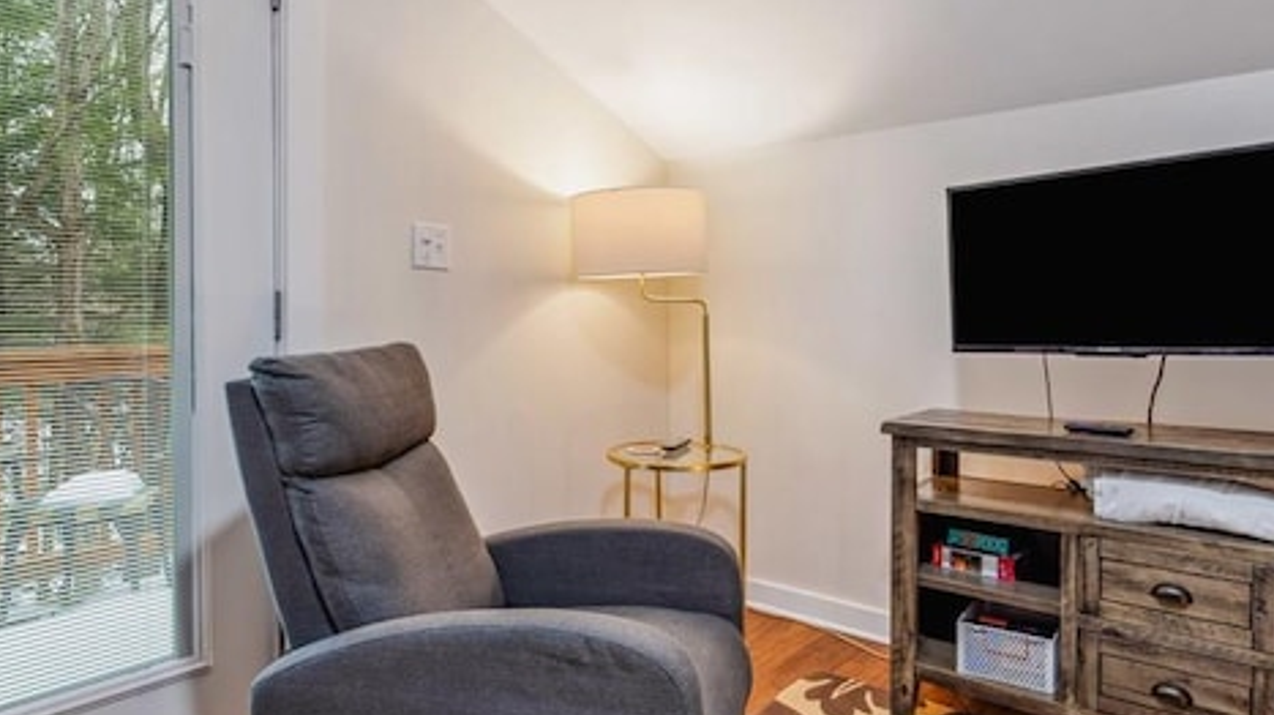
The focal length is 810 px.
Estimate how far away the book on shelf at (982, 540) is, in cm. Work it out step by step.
Edges: (944, 534), (1013, 548)
Physical span parallel to the image plane: about 17.2 cm
Apparent span = sqrt((1013 - 944)^2 + (548 - 534)^2) = 70 px
Distance from the camera = focal length * physical span / apparent span = 810 * 17.2 / 70 = 199.0 cm
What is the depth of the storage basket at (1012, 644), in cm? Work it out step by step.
Edges: (954, 636), (1058, 660)
Physical span parallel to the image plane: about 24.6 cm
Apparent span = sqrt((1058 - 954)^2 + (660 - 636)^2) = 107 px
Distance from the camera = focal length * physical span / apparent span = 810 * 24.6 / 107 = 186.2 cm
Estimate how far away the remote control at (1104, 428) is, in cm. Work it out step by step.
Edges: (1062, 425), (1135, 432)
Physical span parallel to the image plane: about 16.5 cm
Apparent span = sqrt((1135 - 1062)^2 + (432 - 425)^2) = 73 px
Distance from the camera = focal length * physical span / apparent span = 810 * 16.5 / 73 = 183.1 cm
